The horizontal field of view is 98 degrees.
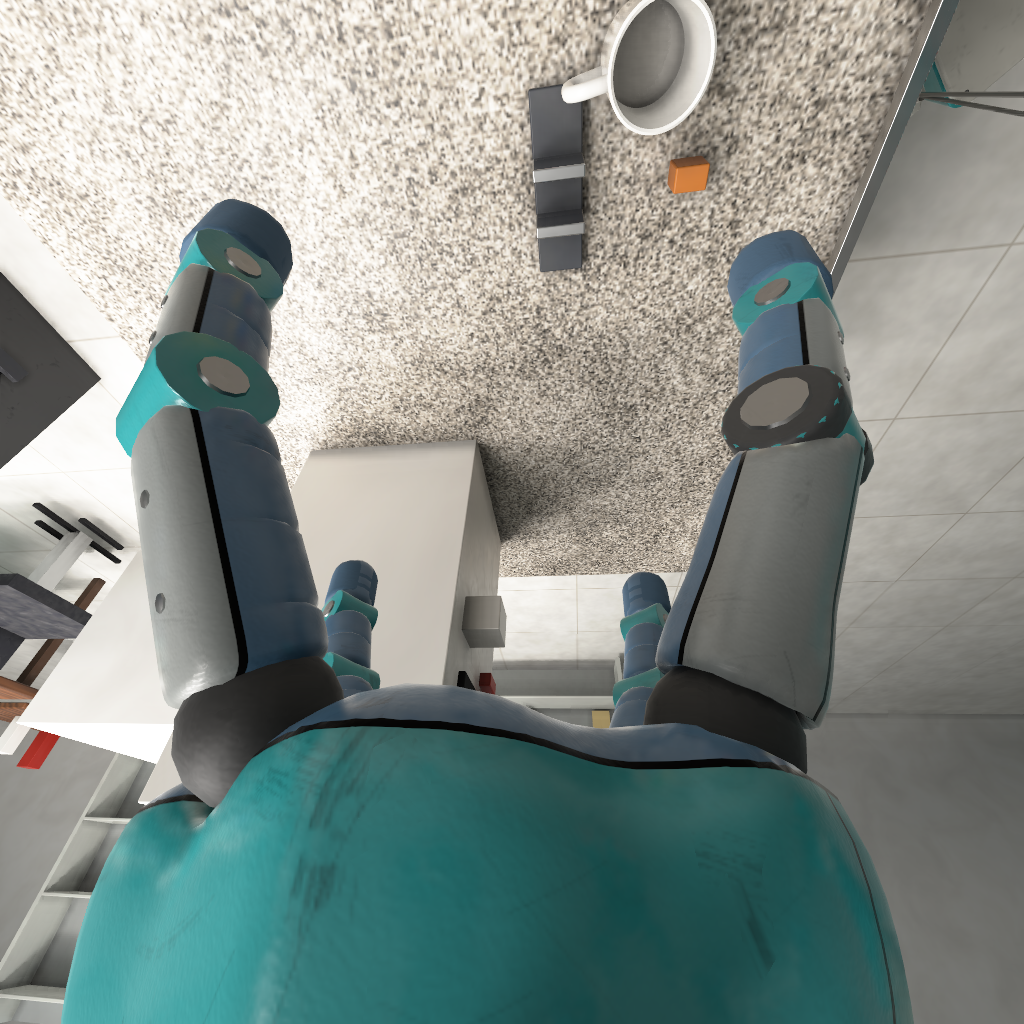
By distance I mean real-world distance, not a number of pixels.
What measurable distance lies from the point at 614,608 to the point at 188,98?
284.2cm

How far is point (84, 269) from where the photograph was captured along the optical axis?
21.97 inches

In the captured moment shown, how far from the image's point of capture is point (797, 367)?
0.06 metres

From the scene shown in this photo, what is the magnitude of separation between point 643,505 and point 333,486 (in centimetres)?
56.4

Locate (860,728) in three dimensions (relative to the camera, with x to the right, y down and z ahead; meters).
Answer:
(3.326, 2.066, 4.214)

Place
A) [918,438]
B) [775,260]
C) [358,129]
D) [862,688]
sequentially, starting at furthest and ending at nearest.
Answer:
[862,688]
[918,438]
[358,129]
[775,260]

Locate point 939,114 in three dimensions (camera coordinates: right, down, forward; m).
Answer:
(0.991, -0.921, 1.023)

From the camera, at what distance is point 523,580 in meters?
2.67

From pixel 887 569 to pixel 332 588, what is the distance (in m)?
3.13

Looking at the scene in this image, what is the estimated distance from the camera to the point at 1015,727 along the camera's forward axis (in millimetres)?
4074

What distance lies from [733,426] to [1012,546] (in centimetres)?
331.0

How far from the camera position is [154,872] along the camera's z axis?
0.04 metres

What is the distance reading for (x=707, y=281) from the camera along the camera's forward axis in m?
0.54

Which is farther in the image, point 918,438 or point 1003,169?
point 918,438

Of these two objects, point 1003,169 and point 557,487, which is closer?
point 557,487

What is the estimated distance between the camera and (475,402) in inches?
27.13

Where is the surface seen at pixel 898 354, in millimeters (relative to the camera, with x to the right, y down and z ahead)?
(1290, -526, 1474)

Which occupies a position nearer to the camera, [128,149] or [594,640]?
[128,149]

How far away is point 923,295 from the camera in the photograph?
1328 millimetres

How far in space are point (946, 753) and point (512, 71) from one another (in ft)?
19.49

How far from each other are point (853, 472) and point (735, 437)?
1.4 centimetres

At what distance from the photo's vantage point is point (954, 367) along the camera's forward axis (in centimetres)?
150.1

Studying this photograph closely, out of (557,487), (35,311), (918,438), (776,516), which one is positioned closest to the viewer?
(776,516)
